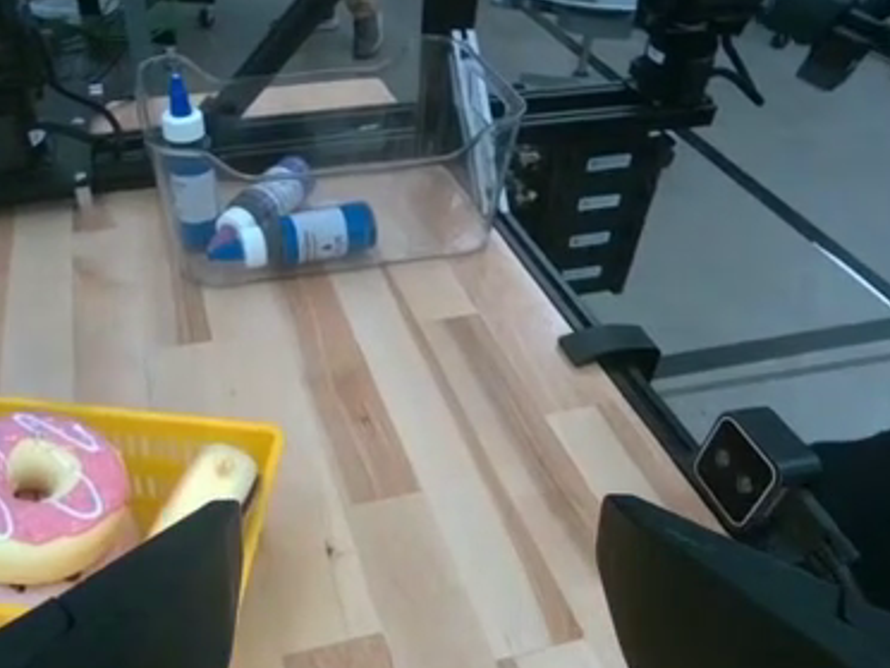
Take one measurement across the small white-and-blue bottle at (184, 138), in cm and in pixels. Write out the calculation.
True size ≈ 11.9 cm
Opposite edges: (173, 73), (204, 249)
Size in pixels = √((204 - 173)² + (249 - 73)²) = 179 px
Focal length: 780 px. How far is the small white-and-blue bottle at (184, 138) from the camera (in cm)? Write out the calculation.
Distance = focal length · true size / size in pixels = 780 · 11.9 / 179 = 51.9 cm
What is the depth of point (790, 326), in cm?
195.0
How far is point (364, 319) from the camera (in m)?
0.527
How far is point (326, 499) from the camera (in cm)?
40.9
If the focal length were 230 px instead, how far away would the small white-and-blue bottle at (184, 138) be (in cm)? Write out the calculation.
Distance = focal length · true size / size in pixels = 230 · 11.9 / 179 = 15.3 cm
